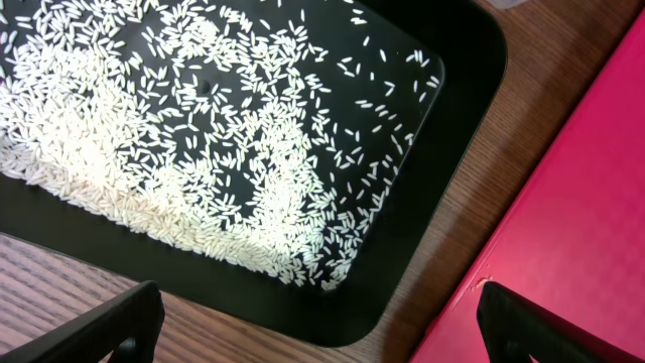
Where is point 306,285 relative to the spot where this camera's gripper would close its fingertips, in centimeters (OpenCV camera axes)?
(-0.9, 3.0, 10.7)

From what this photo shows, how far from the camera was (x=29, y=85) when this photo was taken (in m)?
0.159

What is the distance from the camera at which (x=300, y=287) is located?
0.201m

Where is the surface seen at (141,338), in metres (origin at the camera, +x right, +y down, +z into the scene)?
(-0.047, 0.040, 0.084)

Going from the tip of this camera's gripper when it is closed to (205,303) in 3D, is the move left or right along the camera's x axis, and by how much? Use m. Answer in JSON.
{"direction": "left", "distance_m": 0.056}

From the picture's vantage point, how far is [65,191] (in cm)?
16.7

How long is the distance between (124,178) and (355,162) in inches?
5.01

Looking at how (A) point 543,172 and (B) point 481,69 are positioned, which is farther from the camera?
(A) point 543,172

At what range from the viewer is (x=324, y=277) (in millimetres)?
203

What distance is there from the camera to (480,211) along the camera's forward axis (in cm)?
22.1

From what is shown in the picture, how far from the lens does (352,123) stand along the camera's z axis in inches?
7.54

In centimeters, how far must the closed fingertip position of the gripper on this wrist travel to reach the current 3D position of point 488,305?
4.7

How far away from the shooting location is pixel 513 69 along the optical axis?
8.29 inches

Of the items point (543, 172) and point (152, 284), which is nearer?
point (152, 284)

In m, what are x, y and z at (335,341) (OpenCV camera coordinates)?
(0.006, 0.083, 0.170)

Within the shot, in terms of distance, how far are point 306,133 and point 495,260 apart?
15.8cm

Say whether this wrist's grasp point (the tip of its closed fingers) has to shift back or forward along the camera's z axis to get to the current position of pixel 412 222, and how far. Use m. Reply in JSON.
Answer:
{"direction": "forward", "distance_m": 0.084}

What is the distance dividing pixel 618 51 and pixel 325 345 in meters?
0.268

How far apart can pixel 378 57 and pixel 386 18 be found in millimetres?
22

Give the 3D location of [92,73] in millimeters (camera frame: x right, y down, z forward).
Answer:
(-116, -55, 163)

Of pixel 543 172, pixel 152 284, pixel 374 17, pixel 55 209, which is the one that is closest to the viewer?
pixel 152 284

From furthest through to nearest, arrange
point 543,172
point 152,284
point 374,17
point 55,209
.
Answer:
point 543,172
point 374,17
point 55,209
point 152,284

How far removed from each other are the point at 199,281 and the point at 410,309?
0.139 meters

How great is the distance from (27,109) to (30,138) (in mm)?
14

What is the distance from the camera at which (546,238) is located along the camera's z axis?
0.231 m

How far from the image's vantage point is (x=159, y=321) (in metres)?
0.094
